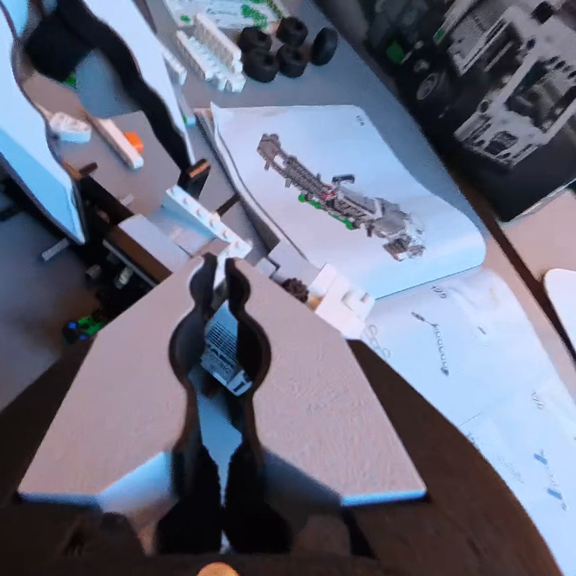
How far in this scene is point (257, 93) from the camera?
370mm

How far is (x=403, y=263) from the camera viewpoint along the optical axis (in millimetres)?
307

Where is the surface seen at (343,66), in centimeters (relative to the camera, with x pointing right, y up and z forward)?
(5.1, 22.8, 45.5)

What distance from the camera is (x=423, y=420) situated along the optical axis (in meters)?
0.080

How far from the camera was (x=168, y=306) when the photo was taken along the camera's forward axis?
0.103 m

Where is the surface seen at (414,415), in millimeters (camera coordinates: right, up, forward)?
(22, -24, 81)

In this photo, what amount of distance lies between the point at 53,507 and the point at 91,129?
27.3 centimetres

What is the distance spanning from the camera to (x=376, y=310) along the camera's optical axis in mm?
287

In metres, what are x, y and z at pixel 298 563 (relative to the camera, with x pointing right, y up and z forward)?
(0.001, -0.035, 0.052)

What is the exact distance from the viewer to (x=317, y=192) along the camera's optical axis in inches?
12.91

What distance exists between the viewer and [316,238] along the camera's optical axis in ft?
0.935

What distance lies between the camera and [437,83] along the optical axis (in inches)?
17.18

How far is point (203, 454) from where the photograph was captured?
0.197 m
